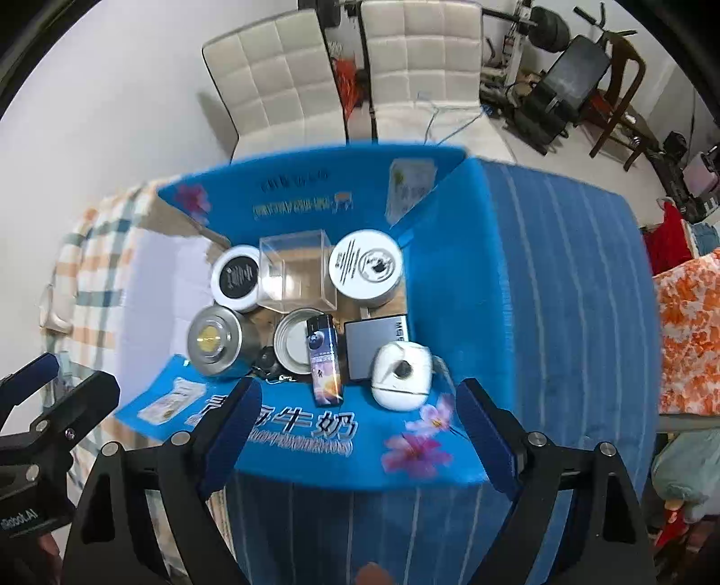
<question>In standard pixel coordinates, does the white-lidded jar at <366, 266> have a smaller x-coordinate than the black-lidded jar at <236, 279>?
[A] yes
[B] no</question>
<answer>[B]</answer>
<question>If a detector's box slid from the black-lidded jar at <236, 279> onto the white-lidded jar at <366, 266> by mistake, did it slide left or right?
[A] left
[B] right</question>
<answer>[B]</answer>
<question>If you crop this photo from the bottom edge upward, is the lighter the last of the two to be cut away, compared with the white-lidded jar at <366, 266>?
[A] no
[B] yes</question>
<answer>[A]</answer>
